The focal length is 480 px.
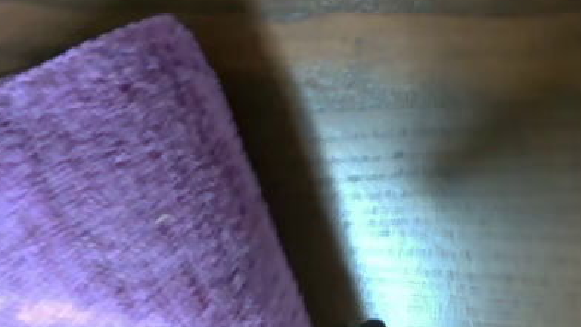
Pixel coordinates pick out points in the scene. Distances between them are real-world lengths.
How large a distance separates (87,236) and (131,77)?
4.2 centimetres

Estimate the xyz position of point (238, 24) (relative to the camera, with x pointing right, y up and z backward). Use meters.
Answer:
(-0.012, 0.032, -0.114)

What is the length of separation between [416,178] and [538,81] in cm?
3.4

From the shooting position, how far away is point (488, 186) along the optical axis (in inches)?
4.13

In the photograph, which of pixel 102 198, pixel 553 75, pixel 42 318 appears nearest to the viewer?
pixel 553 75

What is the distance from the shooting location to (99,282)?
0.126 metres

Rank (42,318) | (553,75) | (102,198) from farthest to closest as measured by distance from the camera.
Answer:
1. (42,318)
2. (102,198)
3. (553,75)

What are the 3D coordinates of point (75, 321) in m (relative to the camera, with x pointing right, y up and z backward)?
(-0.059, -0.045, -0.140)

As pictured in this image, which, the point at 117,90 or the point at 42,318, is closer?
the point at 117,90

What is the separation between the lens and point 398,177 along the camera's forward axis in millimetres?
113

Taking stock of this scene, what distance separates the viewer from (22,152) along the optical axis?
120 mm

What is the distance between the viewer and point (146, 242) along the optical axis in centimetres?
11.6

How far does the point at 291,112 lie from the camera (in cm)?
11.7

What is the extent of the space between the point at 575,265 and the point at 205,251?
86 millimetres

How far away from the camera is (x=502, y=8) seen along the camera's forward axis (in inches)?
3.60

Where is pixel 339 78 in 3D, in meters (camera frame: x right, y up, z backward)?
(0.012, 0.019, -0.110)

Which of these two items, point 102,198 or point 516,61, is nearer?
point 516,61

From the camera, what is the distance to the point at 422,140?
107 millimetres

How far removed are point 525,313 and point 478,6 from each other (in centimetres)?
7.5

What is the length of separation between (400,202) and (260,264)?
37mm

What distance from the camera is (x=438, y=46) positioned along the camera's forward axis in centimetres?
9.9

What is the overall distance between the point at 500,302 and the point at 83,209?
4.12 inches
